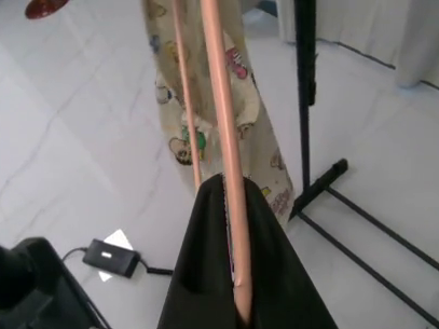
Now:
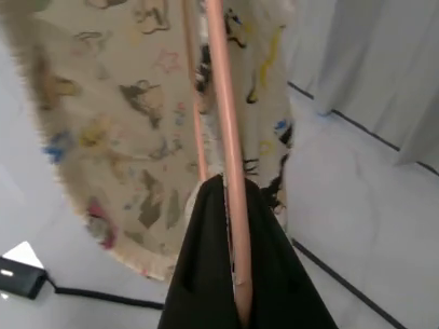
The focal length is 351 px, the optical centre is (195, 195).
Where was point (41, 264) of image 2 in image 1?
[133, 249]
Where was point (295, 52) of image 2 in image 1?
[374, 22]
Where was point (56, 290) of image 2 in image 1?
[148, 270]
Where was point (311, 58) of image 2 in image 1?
[393, 27]
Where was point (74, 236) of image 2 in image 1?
[162, 222]
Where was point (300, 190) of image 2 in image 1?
[384, 169]
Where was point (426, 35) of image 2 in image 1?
out of view
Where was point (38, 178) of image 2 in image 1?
[128, 171]
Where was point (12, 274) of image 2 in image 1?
[111, 256]
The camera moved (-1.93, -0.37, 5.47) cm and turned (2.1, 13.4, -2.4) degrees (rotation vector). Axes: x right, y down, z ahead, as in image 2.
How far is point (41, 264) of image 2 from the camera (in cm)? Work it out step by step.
In image 1: (133, 249)
Lens distortion: small
With the camera's turn undone = (133, 249) rotated by (-2.1, -13.4, 2.4) degrees = (39, 262)
Disparity in x = 39 - 41 = -2 px, too small to triangulate
Estimated depth ~ 116.4 cm
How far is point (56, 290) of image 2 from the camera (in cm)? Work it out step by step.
In image 1: (148, 270)
Lens distortion: small
With the camera's turn undone = (148, 270) rotated by (-2.1, -13.4, 2.4) degrees = (56, 285)
Disparity in y = 285 - 290 = -5 px, too small to triangulate
Estimated depth ~ 110.8 cm
